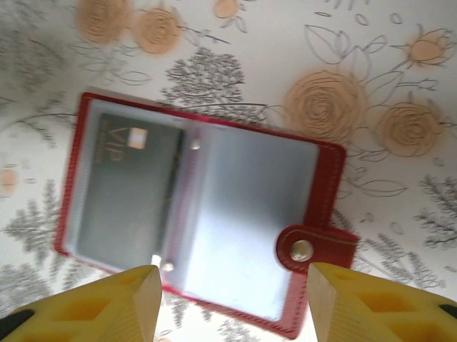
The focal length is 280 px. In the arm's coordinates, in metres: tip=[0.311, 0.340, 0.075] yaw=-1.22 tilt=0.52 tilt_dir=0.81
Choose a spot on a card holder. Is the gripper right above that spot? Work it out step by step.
Card holder: pixel (201, 197)
Spot straight below the gripper: (260, 238)
Error right in the picture: about -0.033 m
Error up in the picture: about 0.023 m
Picture right, in the arm's axes = (cos(yaw), sin(yaw)) = (cos(-1.22), sin(-1.22)) = (0.344, -0.939)
Picture up, in the arm's axes = (-sin(yaw), cos(yaw)) = (0.939, 0.344)
Move = error right * picture right + error up * picture up = -0.033 * (0.344, -0.939) + 0.023 * (0.939, 0.344) = (0.010, 0.039) m
New position = tip + move = (0.311, 0.340) + (0.010, 0.039) = (0.321, 0.379) m
Length of the move = sqrt(0.010^2 + 0.039^2) = 0.040 m
Lined up (within 0.02 m)? 0.040 >= 0.02, so no
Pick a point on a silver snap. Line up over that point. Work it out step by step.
Silver snap: pixel (302, 251)
Spot straight below the gripper: (260, 238)
Error right in the picture: about 0.022 m
Error up in the picture: about -0.001 m
Picture right, in the arm's axes = (cos(yaw), sin(yaw)) = (cos(-1.22), sin(-1.22)) = (0.344, -0.939)
Picture up, in the arm's axes = (-sin(yaw), cos(yaw)) = (0.939, 0.344)
Move = error right * picture right + error up * picture up = 0.022 * (0.344, -0.939) + (-0.001) * (0.939, 0.344) = (0.007, -0.021) m
New position = tip + move = (0.311, 0.340) + (0.007, -0.021) = (0.318, 0.319) m
Length of the move = sqrt(0.007^2 + (-0.021)^2) = 0.022 m
Lined up to begin with (within 0.02 m)? 0.022 >= 0.02, so no
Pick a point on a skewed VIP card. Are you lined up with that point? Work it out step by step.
Skewed VIP card: pixel (133, 169)
Spot straight below the gripper: (260, 238)
Error right in the picture: about -0.076 m
Error up in the picture: about 0.040 m
Picture right, in the arm's axes = (cos(yaw), sin(yaw)) = (cos(-1.22), sin(-1.22)) = (0.344, -0.939)
Picture up, in the arm's axes = (-sin(yaw), cos(yaw)) = (0.939, 0.344)
Move = error right * picture right + error up * picture up = -0.076 * (0.344, -0.939) + 0.040 * (0.939, 0.344) = (0.011, 0.085) m
New position = tip + move = (0.311, 0.340) + (0.011, 0.085) = (0.322, 0.425) m
Length of the move = sqrt(0.011^2 + 0.085^2) = 0.086 m
Lined up (within 0.02 m)? 0.086 >= 0.02, so no
